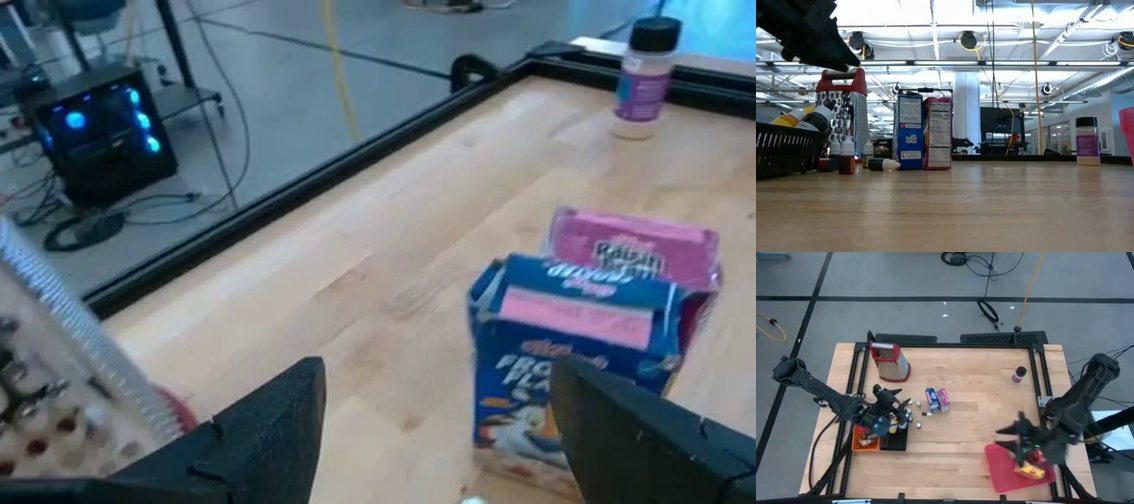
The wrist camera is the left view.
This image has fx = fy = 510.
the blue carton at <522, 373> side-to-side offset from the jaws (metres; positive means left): -0.045
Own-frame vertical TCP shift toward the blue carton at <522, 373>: down
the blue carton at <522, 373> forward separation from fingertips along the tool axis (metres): 0.089
